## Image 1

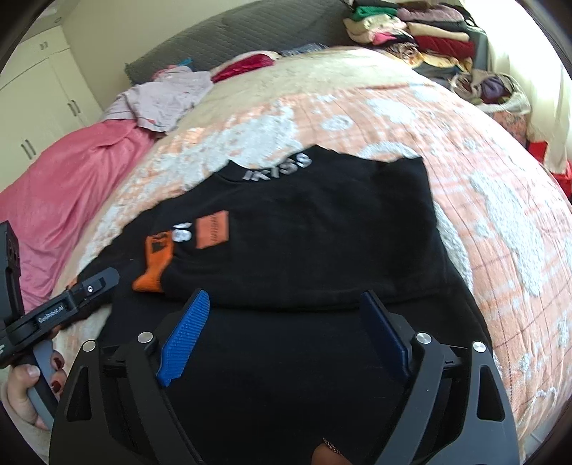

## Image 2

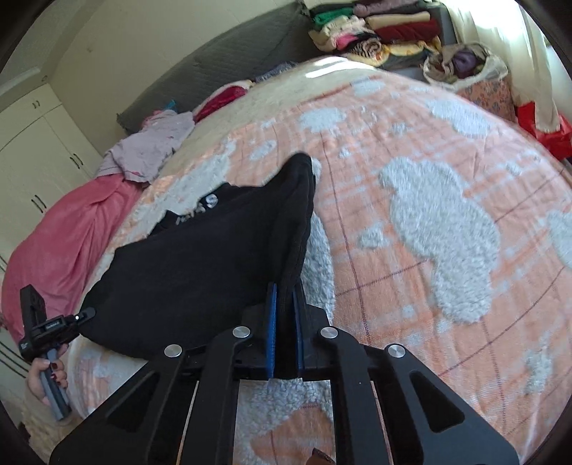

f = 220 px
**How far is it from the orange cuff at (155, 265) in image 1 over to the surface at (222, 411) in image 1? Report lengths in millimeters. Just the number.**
189

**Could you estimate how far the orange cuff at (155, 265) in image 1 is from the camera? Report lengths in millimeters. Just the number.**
239

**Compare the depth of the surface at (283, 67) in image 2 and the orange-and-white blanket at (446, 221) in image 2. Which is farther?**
surface at (283, 67) in image 2

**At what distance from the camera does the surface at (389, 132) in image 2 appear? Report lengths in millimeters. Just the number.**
255

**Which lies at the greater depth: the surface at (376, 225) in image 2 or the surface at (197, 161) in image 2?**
surface at (197, 161) in image 2

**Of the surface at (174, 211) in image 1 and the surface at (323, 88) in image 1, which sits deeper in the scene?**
surface at (323, 88) in image 1

